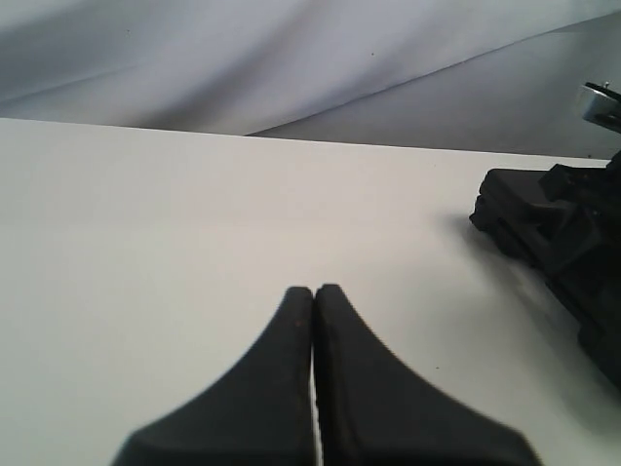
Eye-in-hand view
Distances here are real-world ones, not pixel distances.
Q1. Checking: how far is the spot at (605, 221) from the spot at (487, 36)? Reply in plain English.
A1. Measured point to point, the spot at (605, 221) and the spot at (487, 36) are 63.0 centimeters apart.

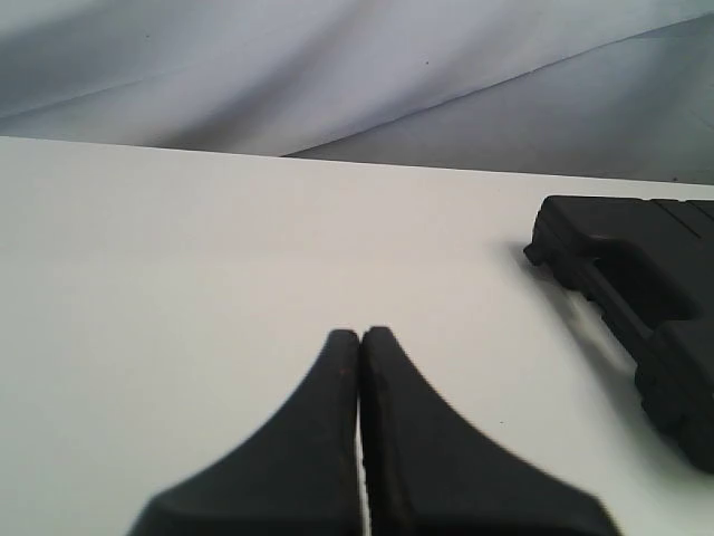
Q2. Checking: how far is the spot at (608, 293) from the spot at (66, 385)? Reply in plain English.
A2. Measured point to point, the spot at (608, 293) and the spot at (66, 385) are 38.7 centimeters apart.

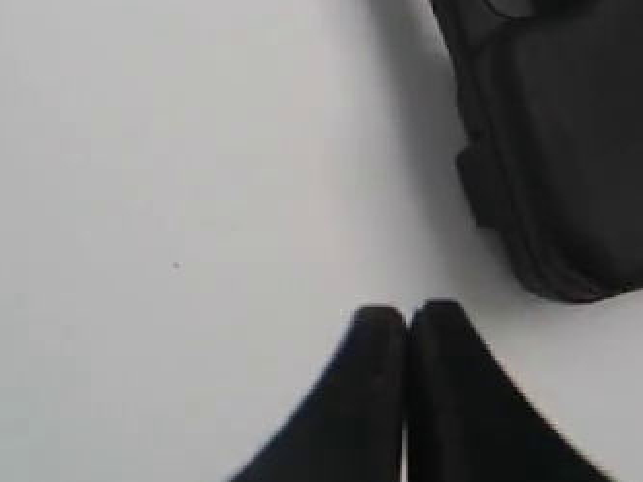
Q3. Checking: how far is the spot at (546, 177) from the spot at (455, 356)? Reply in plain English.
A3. Measured point to point, the spot at (546, 177) and the spot at (455, 356) are 17.3 centimeters apart.

